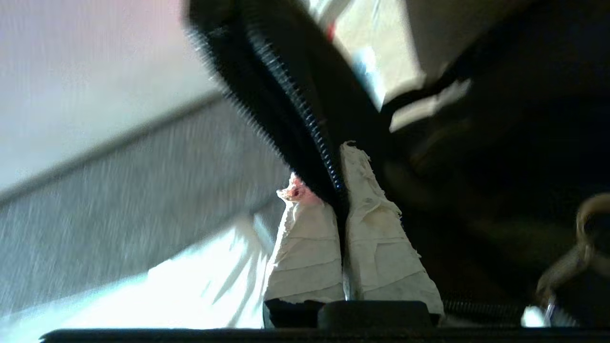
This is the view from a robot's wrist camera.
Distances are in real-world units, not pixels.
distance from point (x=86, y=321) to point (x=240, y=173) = 17.7 in.
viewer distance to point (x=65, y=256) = 24.7 in.
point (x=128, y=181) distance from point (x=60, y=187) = 5.1 in.
